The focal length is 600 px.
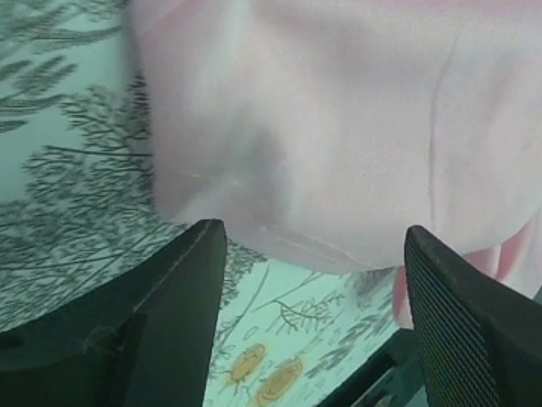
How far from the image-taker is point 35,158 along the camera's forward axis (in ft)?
0.435

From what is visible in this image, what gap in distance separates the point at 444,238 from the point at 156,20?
137mm

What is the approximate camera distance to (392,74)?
0.175 m

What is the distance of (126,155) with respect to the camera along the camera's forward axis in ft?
0.483

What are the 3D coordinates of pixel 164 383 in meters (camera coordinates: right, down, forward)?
(-0.017, 0.029, 0.100)

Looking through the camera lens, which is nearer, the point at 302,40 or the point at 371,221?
the point at 302,40

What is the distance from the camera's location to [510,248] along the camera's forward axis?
253 millimetres

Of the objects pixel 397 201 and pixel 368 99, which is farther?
pixel 397 201

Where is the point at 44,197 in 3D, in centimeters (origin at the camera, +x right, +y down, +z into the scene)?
(-5.2, -0.2, 14.0)

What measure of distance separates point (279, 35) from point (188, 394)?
0.295 ft

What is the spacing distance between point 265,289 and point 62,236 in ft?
0.308

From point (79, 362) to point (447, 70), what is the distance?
149 mm

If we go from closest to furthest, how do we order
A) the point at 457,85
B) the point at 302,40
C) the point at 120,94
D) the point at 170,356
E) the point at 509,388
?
the point at 509,388 → the point at 170,356 → the point at 120,94 → the point at 302,40 → the point at 457,85

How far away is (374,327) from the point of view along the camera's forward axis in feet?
1.062

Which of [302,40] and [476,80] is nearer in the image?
[302,40]

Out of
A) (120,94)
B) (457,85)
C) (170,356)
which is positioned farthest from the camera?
(457,85)

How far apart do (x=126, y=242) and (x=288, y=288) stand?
0.089m

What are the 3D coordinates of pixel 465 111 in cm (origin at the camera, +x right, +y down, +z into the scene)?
(6.5, -3.1, 19.3)

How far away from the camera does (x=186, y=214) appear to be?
0.549 ft

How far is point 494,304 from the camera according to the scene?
0.090 metres

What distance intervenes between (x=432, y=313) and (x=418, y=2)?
0.098 meters

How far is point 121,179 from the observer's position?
15.1 centimetres

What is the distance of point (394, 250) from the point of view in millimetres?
218
